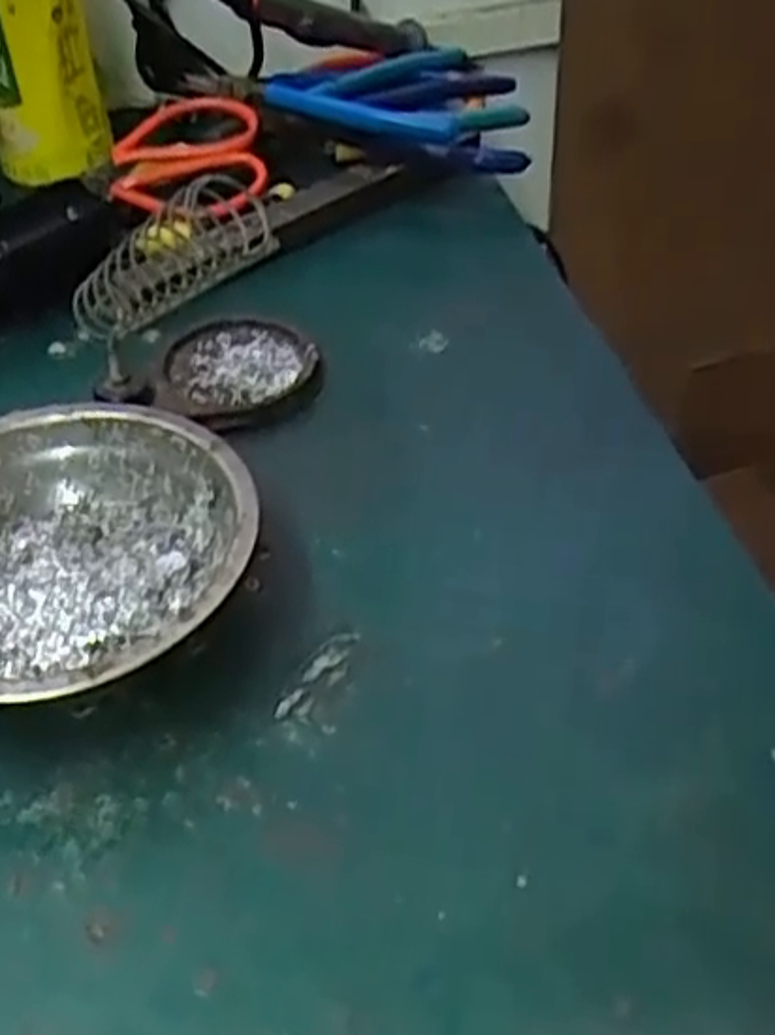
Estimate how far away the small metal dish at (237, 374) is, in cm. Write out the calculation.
Edges: (157, 374), (318, 374)
Actual size ≈ 6.7 cm
Size in pixels = 318 - 157 = 161 px
Focal length ≈ 1100 px
Distance from the camera = focal length × actual size / size in pixels = 1100 × 6.7 / 161 = 45.8 cm
